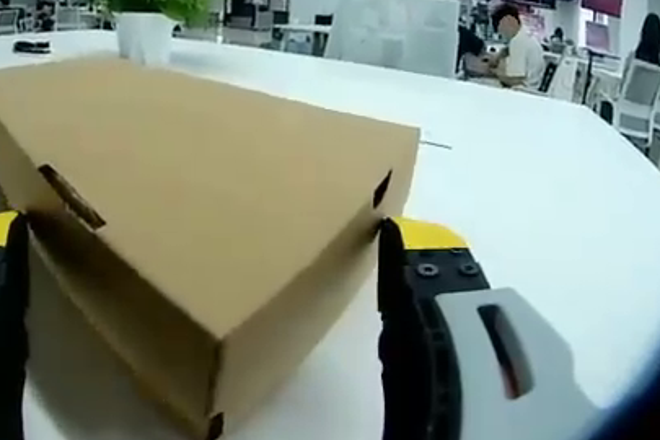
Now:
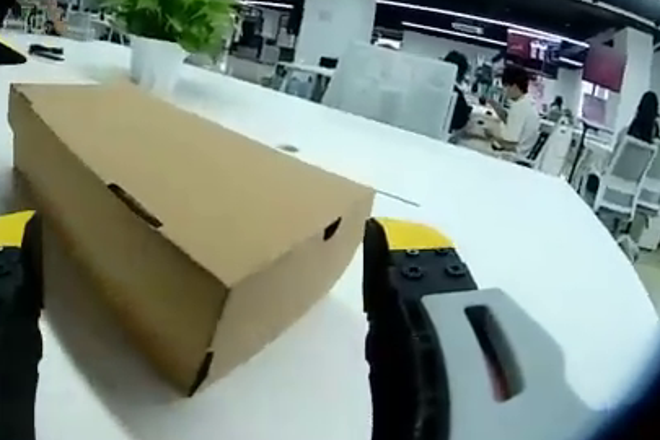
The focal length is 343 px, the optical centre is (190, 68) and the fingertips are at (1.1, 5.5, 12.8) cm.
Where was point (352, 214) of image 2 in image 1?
[403, 161]
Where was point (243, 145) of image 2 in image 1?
[256, 100]
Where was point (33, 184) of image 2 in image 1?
[6, 185]
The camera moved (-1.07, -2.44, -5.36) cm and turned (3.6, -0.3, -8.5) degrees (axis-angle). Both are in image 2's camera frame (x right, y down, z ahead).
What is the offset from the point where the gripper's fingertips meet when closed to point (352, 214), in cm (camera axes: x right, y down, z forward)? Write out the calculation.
In image 1: (403, 161)
Lens distortion: large, but it mostly cancels out here
Corrected for the turn = (403, 161) rotated by (-3.6, 0.3, 8.5) degrees = (392, 217)
Disparity in x = 392 − 352 = 40 px
Pixels from centre = 392 − 190 = 202 px
Depth = (focal length × move right − pixels from centre × move ahead) / disparity = (343 × (-1.07) − 202 × (-5.36)) / 40 = (-367.01 − (-1082.72)) / 40 = 715.71 / 40 = 17.9 cm
Right of the camera ≈ 10.0 cm
Down from the camera ≈ 8.9 cm
Offset = (right, down, depth) − fingertips = (10.0, 8.9, 17.9) − (1.1, 5.5, 12.8) = (8.9, 3.4, 5.1) cm
Would closing now pinch that exact spot? no
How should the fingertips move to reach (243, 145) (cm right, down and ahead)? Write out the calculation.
In image 1: (256, 100)
Lens distortion: too large to triangulate
Depth by eye ≈ 25.9 cm
Right of the camera ≈ 4.1 cm
Down from the camera ≈ 6.0 cm
Offset = (right, down, depth) − fingertips = (4.1, 6.0, 25.9) − (1.1, 5.5, 12.8) = (3.0, 0.5, 13.1) cm
Would closing now pinch that exact spot? no
